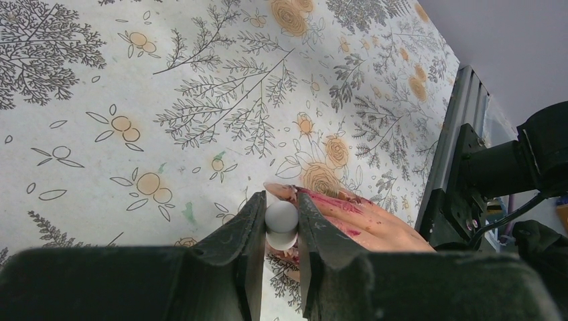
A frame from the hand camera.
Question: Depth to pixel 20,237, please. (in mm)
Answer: The camera is 119 mm from pixel 20,237.

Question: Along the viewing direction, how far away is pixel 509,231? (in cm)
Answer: Its depth is about 40.5 cm.

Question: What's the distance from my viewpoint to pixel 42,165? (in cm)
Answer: It's about 13.2 cm away.

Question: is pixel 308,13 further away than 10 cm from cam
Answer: yes

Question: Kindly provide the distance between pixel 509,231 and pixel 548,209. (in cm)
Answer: ~25.2 cm

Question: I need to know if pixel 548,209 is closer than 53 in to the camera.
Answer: yes

